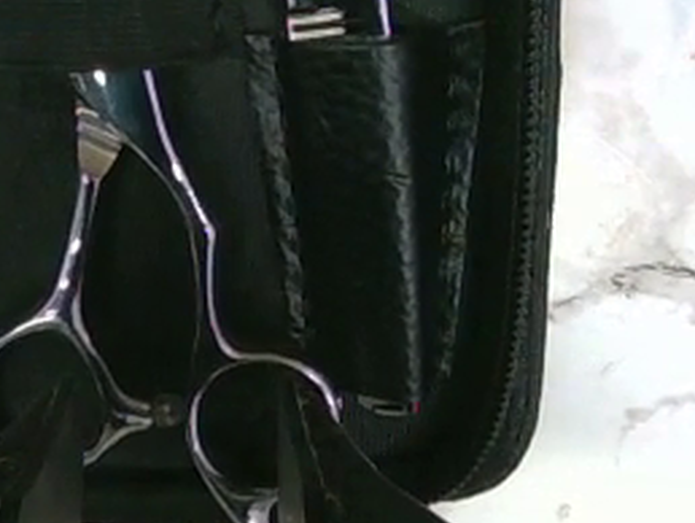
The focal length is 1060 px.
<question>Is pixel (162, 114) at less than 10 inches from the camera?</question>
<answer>yes</answer>
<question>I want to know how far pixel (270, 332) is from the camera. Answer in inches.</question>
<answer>6.1 inches</answer>
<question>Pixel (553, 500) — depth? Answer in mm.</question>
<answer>186 millimeters</answer>
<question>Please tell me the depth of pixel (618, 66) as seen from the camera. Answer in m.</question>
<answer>0.153 meters</answer>
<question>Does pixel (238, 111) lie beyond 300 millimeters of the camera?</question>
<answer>no</answer>
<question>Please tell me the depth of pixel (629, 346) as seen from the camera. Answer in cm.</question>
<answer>17.4 centimeters</answer>
